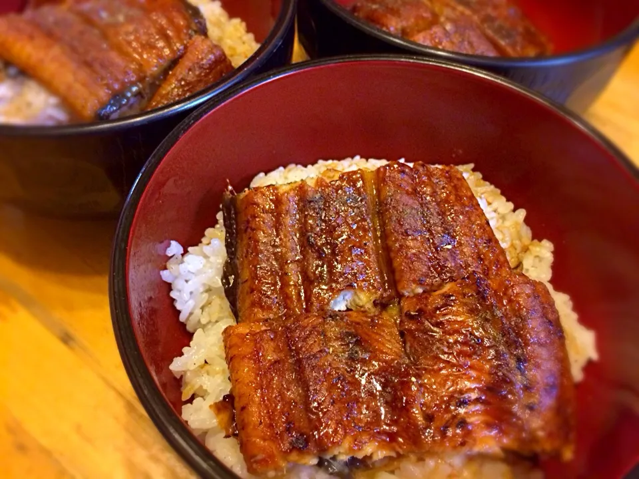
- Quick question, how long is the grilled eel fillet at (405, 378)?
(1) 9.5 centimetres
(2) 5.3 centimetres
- (1)
